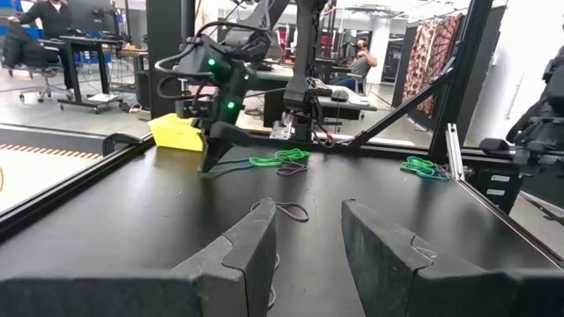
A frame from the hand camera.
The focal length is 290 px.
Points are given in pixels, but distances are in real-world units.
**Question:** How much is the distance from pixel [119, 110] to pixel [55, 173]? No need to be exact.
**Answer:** ~1.7 m

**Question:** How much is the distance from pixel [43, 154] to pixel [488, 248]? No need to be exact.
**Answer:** ~3.1 m

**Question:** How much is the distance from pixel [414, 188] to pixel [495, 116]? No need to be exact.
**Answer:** ~3.4 m

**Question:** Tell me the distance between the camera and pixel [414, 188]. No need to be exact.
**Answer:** That's 0.6 m.

